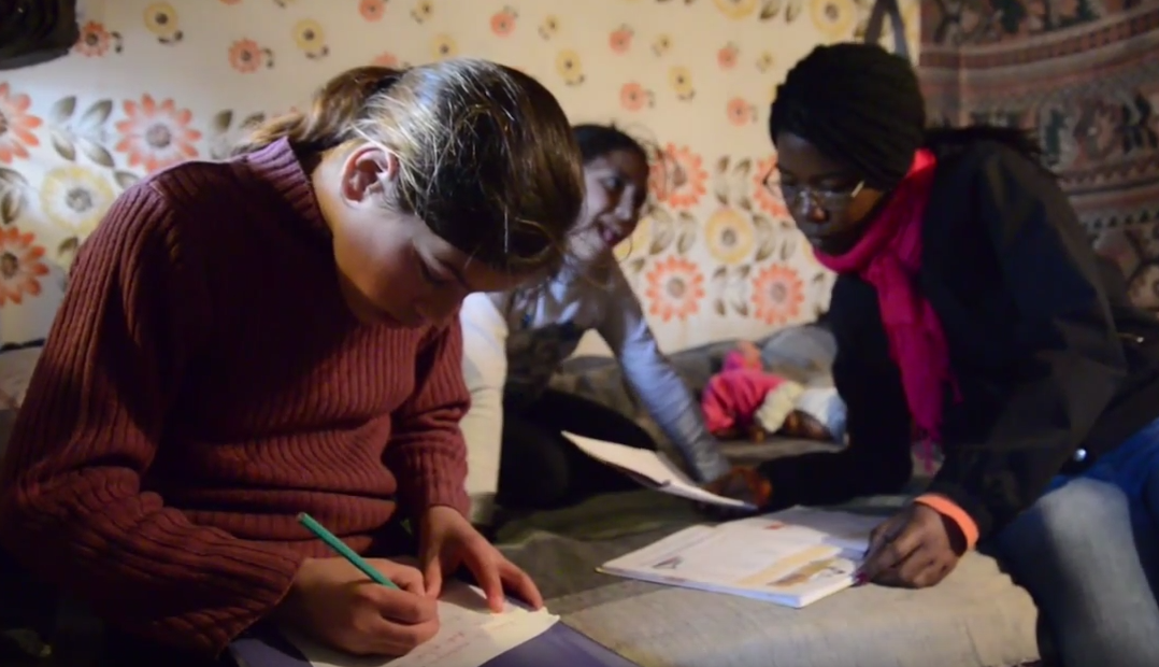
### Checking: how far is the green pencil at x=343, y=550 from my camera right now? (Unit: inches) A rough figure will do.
~50 inches

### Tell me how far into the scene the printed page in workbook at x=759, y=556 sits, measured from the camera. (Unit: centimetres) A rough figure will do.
~161 centimetres

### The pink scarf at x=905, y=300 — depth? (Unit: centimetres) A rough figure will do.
~176 centimetres

